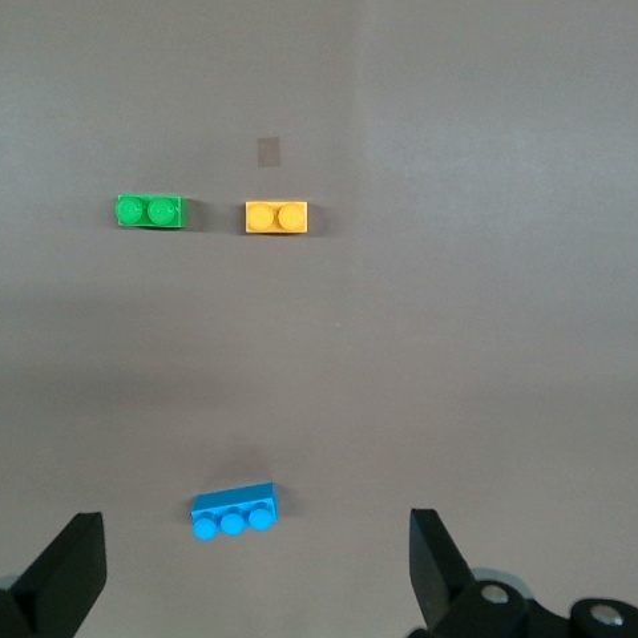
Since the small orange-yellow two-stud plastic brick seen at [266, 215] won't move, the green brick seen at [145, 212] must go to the right in the image to meet it.
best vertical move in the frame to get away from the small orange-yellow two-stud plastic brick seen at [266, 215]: down
